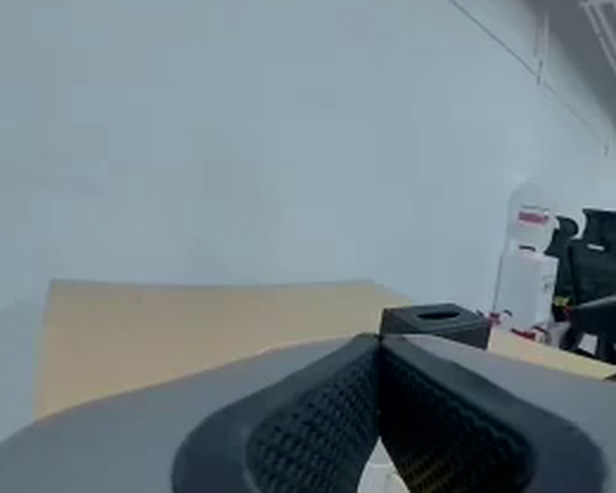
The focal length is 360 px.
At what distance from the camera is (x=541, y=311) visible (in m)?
1.92

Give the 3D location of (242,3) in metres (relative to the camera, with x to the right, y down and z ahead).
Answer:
(-0.225, -0.715, 0.924)

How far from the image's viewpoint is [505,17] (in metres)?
1.65

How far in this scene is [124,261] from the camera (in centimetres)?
95.0

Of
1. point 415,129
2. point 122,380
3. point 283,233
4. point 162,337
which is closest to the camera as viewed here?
point 122,380

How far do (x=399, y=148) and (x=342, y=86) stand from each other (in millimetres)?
375

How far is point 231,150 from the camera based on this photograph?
103.2 cm

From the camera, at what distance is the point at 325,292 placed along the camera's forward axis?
1.12 m

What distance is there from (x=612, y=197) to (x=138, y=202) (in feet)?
16.51

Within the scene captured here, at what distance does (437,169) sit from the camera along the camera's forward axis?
5.076ft

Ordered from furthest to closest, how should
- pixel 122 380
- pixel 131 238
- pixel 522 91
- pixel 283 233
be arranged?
pixel 522 91 > pixel 283 233 > pixel 131 238 > pixel 122 380

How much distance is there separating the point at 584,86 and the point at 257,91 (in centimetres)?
328.3

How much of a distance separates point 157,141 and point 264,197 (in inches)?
14.20

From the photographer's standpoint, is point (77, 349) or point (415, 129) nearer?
point (77, 349)

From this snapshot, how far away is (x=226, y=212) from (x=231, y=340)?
1.522 feet

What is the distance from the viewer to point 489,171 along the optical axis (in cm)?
180.1

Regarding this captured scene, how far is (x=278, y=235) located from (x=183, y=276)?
31.8 centimetres

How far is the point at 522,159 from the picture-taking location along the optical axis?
200.2 centimetres

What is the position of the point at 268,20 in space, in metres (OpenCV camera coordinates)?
(-0.146, -0.695, 0.979)

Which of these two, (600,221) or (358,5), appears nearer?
(358,5)

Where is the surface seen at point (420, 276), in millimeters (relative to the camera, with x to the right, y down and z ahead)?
(515, 150, 1629)

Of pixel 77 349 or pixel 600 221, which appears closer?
pixel 77 349

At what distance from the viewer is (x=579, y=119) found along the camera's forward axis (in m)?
2.53
